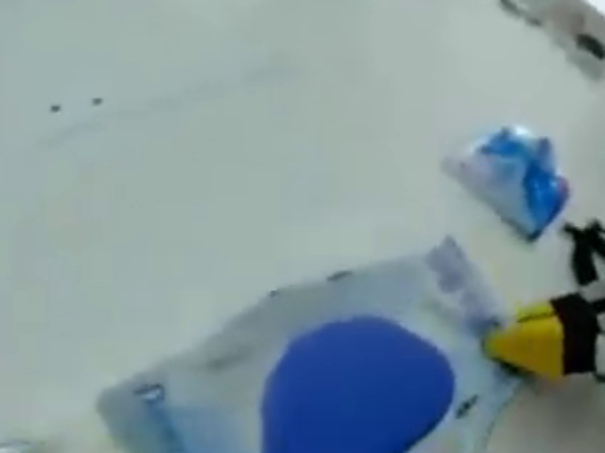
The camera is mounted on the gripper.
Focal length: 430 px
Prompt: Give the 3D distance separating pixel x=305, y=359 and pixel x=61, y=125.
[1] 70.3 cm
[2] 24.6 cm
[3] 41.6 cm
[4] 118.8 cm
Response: [2]

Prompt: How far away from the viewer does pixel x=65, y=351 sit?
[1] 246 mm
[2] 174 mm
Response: [2]

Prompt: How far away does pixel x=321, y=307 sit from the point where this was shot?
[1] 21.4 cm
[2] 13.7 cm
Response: [1]

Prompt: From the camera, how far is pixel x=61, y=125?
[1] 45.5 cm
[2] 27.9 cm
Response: [2]

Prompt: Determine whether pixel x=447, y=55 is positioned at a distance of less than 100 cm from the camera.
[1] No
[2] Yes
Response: [2]

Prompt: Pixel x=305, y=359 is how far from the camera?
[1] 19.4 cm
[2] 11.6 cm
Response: [1]

